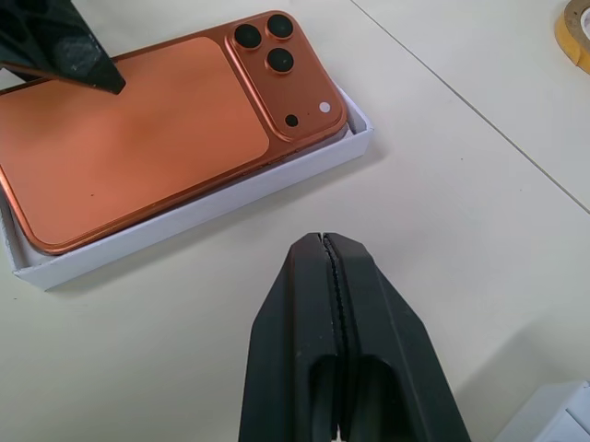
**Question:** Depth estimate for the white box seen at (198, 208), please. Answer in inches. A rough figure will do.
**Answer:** 7

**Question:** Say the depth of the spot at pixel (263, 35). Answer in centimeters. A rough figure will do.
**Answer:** 20

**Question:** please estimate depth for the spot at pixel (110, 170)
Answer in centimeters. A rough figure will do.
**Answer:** 16

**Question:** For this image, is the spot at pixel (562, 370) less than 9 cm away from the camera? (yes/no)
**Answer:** No

